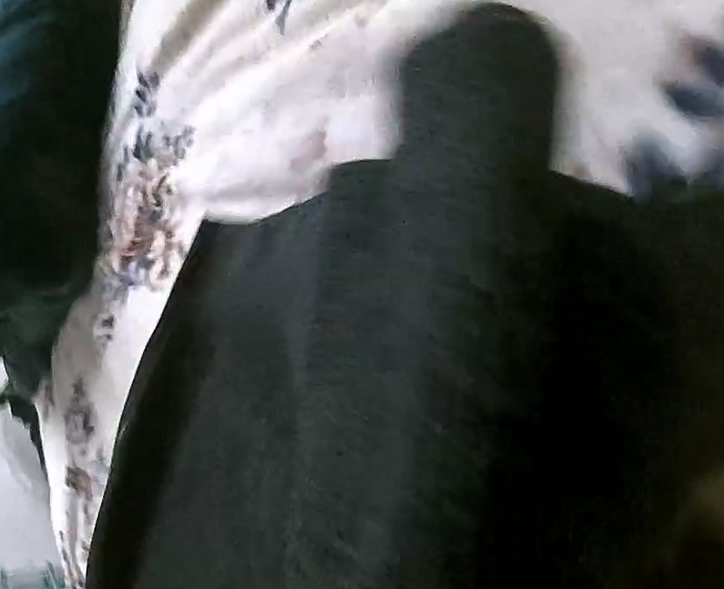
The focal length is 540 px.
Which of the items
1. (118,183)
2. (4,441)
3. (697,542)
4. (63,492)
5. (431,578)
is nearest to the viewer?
(431,578)

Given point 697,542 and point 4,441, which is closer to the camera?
point 697,542

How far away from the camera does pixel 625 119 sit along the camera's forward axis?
123 mm

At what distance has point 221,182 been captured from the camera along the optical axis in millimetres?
295

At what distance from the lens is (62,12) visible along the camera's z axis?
49.5cm

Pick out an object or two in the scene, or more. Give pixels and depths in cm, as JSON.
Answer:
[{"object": "teal cushion", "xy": [15, 115], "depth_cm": 45.9}]

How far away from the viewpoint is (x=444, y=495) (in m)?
0.063

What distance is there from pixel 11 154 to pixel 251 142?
0.357 m

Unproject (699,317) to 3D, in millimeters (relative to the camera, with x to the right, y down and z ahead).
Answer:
(60, 1, 83)

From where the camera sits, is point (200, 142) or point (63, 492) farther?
point (63, 492)

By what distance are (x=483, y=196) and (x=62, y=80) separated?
59.1 cm

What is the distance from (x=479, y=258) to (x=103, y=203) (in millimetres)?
530

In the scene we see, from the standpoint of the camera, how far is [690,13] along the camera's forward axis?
103mm

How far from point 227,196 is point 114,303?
0.751 ft

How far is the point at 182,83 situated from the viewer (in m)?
0.351

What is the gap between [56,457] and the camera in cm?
74.0

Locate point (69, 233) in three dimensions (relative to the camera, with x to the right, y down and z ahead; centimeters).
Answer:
(-30.5, -7.9, 50.9)

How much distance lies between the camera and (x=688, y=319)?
0.083m
